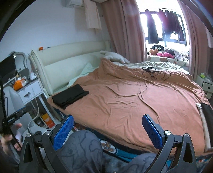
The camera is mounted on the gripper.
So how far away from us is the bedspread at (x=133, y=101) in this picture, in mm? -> 518 mm
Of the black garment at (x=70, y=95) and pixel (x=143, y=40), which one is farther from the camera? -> pixel (x=143, y=40)
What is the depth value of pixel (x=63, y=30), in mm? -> 1063 mm
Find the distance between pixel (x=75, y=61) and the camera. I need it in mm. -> 1316 mm
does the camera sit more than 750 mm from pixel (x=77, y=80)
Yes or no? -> yes
